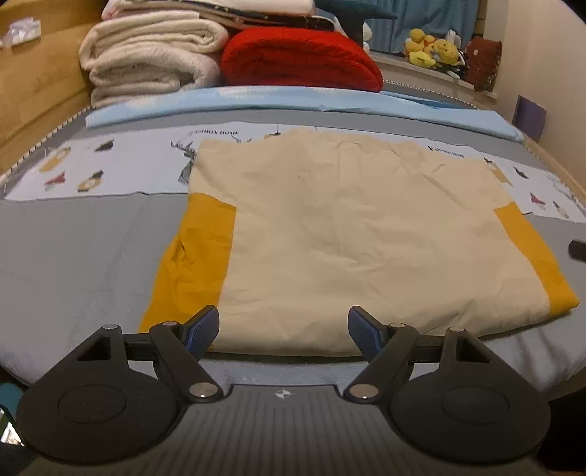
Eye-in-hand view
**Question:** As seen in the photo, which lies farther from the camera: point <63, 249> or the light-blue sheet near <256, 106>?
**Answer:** The light-blue sheet near <256, 106>.

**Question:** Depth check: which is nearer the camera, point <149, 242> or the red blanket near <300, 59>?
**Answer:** Point <149, 242>.

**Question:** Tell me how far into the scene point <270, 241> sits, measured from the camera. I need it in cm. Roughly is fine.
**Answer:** 30 centimeters.

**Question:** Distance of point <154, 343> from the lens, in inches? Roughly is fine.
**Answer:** 3 inches.

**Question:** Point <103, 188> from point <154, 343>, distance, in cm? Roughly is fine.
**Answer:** 48 centimeters.

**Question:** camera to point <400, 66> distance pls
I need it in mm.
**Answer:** 1140 millimeters.

